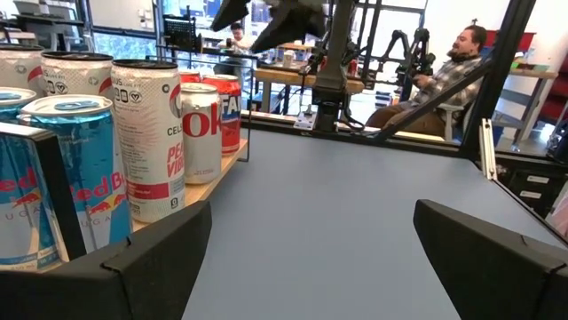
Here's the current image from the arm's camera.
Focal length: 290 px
[request] I want the one farther from the camera, the point at (204, 240) or the point at (342, 230).
[reply] The point at (342, 230).
[request] Is it more than 41 cm from the camera to the point at (92, 105)?
[reply] No.
[request] Say which is nearer to the lens: the point at (207, 156) or the point at (112, 36).
[reply] The point at (207, 156).
[request] distance camera the point at (129, 40)
A rough figure will do.
[reply] 476 cm.
